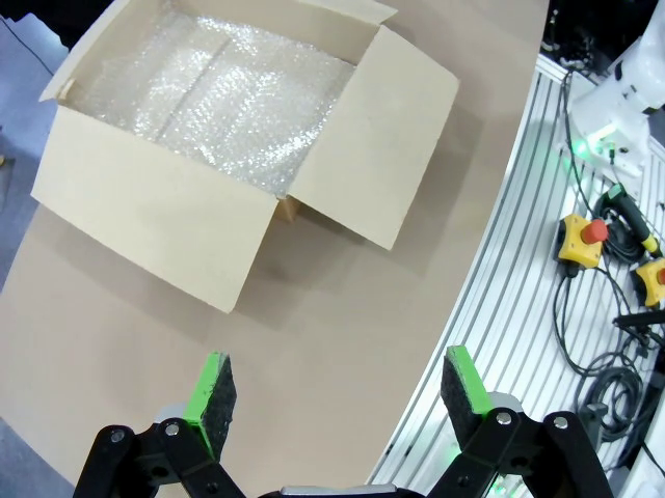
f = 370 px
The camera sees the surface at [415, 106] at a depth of forty centimetres.
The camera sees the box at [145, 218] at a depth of thirty-seven centimetres.
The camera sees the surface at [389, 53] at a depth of thirty-nine centimetres.
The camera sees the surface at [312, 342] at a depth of forty-four centimetres.
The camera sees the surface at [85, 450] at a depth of thirty-nine centimetres.
